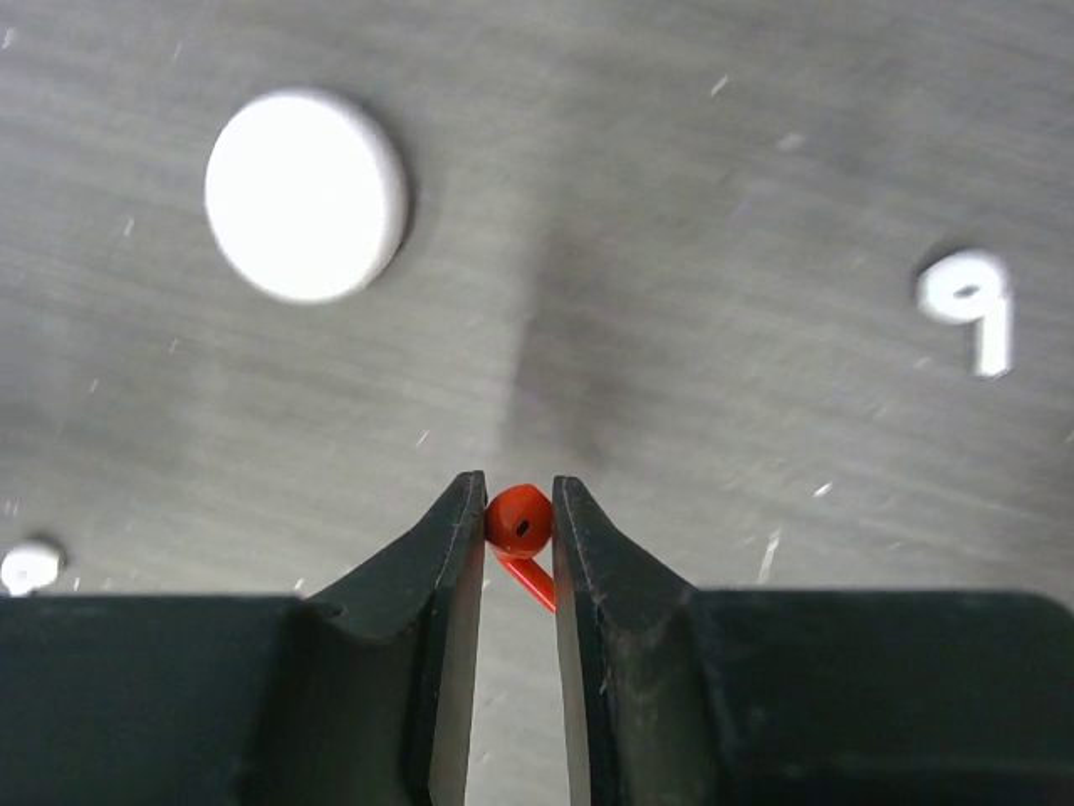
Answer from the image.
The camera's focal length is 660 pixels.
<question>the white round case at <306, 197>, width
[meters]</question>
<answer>0.049 meters</answer>
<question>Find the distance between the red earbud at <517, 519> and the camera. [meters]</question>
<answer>0.144 meters</answer>
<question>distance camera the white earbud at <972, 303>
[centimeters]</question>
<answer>15.2 centimeters</answer>
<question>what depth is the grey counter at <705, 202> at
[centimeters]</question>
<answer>16.1 centimeters</answer>
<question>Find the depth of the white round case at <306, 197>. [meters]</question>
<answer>0.159 meters</answer>
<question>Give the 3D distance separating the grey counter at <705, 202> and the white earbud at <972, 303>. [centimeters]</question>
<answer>6.6 centimeters</answer>
